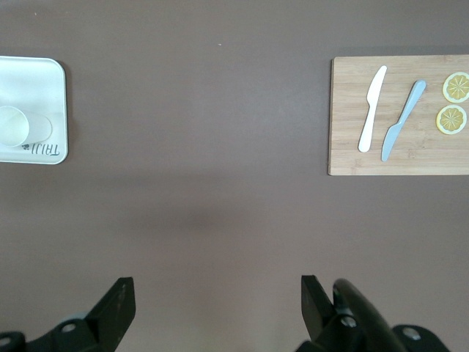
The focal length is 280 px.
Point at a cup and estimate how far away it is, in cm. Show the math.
Position in the image: (22, 126)
Endpoints: (26, 111), (26, 143)
Span in the image = 143 - 111 = 32 px
Real span ~ 6.1 cm
Depth = focal length * real span / span in the image = 280 * 6.1 / 32 = 53.4 cm
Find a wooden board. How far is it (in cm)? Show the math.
Position in the image: (422, 150)
Endpoints: (398, 57), (399, 174)
Span in the image = sqrt((399 - 398)**2 + (174 - 57)**2) = 117 px
Real span ~ 23.7 cm
Depth = focal length * real span / span in the image = 280 * 23.7 / 117 = 56.7 cm
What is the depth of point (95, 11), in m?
0.57
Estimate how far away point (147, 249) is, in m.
0.64
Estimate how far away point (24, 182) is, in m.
0.63
